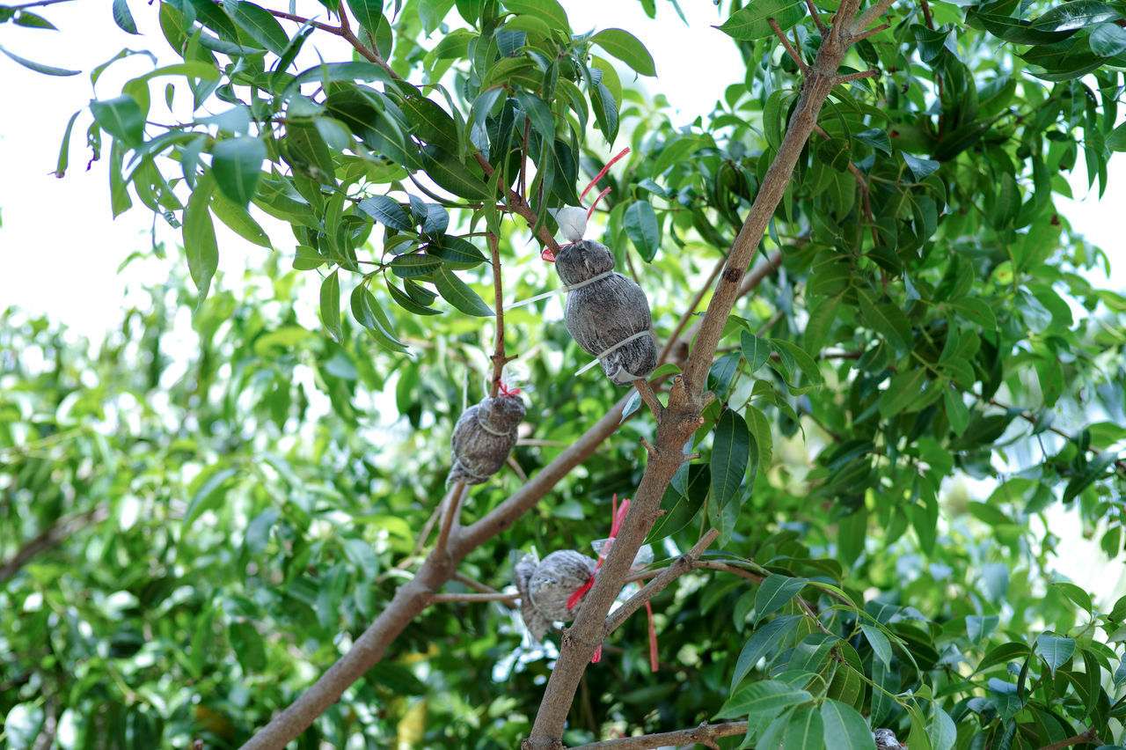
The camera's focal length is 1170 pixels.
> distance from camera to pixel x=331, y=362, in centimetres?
Approximately 137.0 centimetres
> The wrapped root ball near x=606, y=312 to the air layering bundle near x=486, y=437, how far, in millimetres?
Approximately 230 millimetres
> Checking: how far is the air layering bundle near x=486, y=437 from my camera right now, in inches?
Approximately 38.7 inches
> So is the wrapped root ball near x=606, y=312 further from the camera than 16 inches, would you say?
Yes
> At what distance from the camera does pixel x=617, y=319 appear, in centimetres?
Approximately 79.7 centimetres
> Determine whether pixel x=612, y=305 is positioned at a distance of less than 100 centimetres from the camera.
Yes
